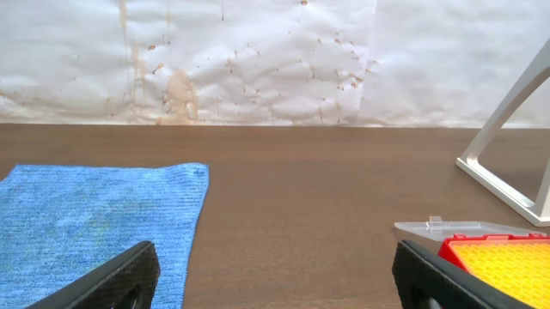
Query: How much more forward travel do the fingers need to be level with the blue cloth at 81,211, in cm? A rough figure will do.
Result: 20 centimetres
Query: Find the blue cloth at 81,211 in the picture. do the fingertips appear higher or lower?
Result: lower
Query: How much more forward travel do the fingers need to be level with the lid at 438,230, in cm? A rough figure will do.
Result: 21 centimetres
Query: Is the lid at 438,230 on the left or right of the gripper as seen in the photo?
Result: right
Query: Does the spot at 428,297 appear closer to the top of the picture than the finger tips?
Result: no
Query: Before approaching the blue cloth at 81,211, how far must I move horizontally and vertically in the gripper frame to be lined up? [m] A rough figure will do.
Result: left by 0.25 metres, down by 0.15 metres
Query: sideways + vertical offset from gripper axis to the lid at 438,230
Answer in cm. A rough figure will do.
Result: right by 20 centimetres, down by 17 centimetres
